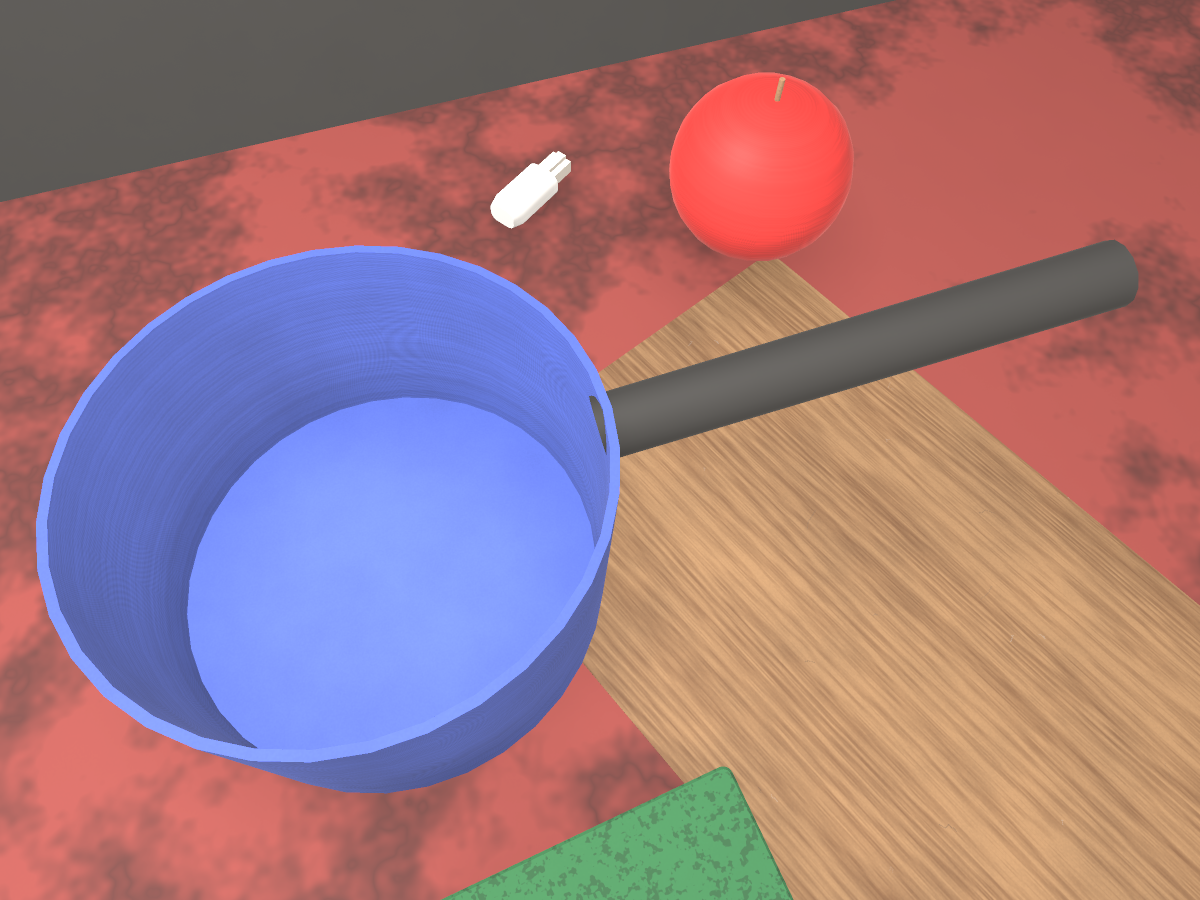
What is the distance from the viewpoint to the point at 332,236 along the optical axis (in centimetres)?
41.6

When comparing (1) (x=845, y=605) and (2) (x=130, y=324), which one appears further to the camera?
(2) (x=130, y=324)

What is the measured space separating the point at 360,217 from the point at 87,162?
1.279ft

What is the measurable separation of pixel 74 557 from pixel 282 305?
0.108 metres

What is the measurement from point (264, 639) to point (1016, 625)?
29.1 centimetres

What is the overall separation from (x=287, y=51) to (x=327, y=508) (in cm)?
46.7

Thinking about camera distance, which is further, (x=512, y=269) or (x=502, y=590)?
(x=512, y=269)

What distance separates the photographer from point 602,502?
290mm

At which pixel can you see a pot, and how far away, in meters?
(405,496), 0.345 meters

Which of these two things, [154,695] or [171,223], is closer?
[154,695]

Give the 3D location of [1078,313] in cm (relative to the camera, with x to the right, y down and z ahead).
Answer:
(14.9, -4.3, 26.0)

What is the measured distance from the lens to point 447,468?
0.351 m

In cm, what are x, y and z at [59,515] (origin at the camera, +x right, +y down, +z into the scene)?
(-15.9, 1.9, 24.5)

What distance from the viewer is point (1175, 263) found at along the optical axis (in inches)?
16.56

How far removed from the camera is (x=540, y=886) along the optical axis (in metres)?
0.256

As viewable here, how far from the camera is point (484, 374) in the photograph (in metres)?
0.340

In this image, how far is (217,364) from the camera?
30.2 cm

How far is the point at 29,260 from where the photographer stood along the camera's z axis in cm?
40.4
